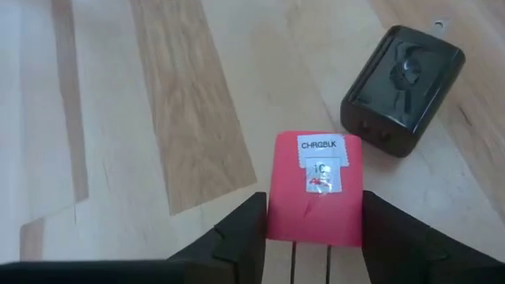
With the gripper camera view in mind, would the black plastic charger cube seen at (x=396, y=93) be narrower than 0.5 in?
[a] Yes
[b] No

[b]

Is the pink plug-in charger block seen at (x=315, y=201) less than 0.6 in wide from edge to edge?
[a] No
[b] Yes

[a]

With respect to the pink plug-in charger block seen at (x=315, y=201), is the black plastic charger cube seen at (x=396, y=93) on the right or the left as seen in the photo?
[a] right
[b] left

[a]

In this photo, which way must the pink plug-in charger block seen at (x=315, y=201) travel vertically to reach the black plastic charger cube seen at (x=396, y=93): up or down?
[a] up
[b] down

[a]

